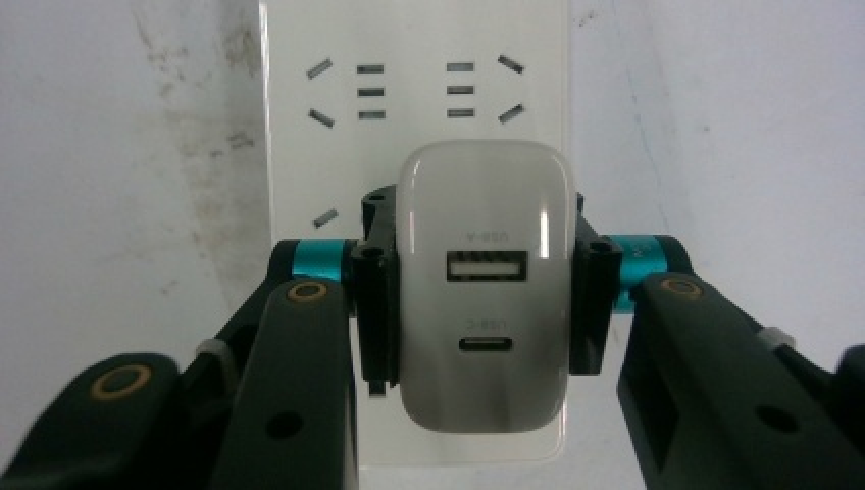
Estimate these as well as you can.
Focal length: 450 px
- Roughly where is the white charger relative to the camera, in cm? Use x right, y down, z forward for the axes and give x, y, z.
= [1.0, -1.1, 8.5]
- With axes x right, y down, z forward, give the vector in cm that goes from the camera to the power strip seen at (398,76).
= [-0.9, -4.7, 12.3]
